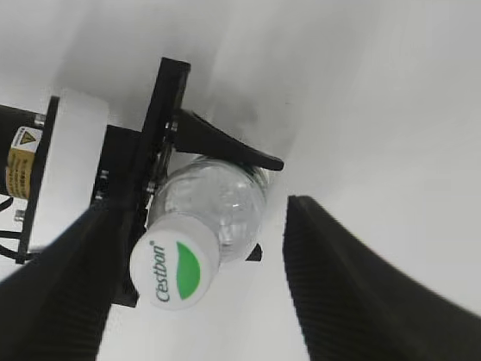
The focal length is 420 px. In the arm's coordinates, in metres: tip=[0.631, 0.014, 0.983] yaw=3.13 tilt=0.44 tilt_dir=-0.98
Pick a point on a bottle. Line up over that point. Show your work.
Bottle: pixel (218, 199)
Where the gripper would land: (253, 170)
Error right in the picture ≈ -0.013 m
Error up in the picture ≈ -0.009 m
Picture right, in the arm's axes = (cos(yaw), sin(yaw)) = (cos(3.13), sin(3.13)) = (-1.000, 0.012)
Picture up, in the arm's axes = (-sin(yaw), cos(yaw)) = (-0.012, -1.000)
Move = error right × picture right + error up × picture up = -0.013 × (-1.000, 0.012) + (-0.009) × (-0.012, -1.000) = (0.013, 0.009) m
Goal = tip + move = (0.631, 0.014) + (0.013, 0.009) = (0.644, 0.023) m
Distance to move = √(0.013² + 0.009²) = 0.016 m
Lined up before moving (within 0.02 m)? 0.016 < 0.02, so yes
